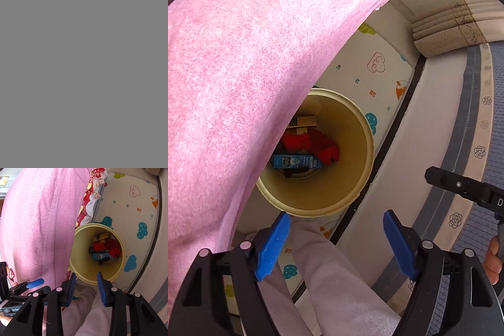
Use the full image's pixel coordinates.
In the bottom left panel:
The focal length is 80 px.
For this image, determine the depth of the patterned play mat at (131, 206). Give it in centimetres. About 43.7 centimetres.
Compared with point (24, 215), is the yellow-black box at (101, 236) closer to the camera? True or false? False.
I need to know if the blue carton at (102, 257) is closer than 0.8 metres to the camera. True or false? True.
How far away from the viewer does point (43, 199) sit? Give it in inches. I'd estimate 6.1 inches.
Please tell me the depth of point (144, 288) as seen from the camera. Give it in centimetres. Its depth is about 33.4 centimetres.
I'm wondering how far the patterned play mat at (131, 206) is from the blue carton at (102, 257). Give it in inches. My estimate is 17.5 inches.
